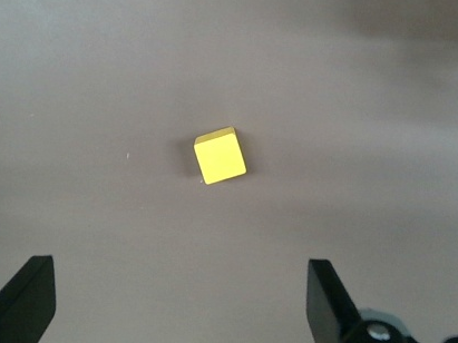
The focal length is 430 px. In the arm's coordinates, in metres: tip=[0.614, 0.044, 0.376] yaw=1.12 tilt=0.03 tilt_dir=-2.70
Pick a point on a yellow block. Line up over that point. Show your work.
Yellow block: at (218, 155)
Spot straight below the gripper: (208, 134)
Gap right in the image ≈ 0.012 m
Gap up in the image ≈ -0.020 m
Image right, in the arm's axes = (cos(yaw), sin(yaw)) = (cos(1.12), sin(1.12)) = (0.436, 0.900)
Image up, in the arm's axes = (-sin(yaw), cos(yaw)) = (-0.900, 0.436)
Move = gap right × image right + gap up × image up = 0.012 × (0.436, 0.900) + (-0.020) × (-0.900, 0.436) = (0.023, 0.002) m
Target = tip + move = (0.614, 0.044) + (0.023, 0.002) = (0.637, 0.046) m
Length of the move = √(0.023² + 0.002²) = 0.023 m
Lined up before the move (within 0.02 m)? 0.023 ≥ 0.02, so no
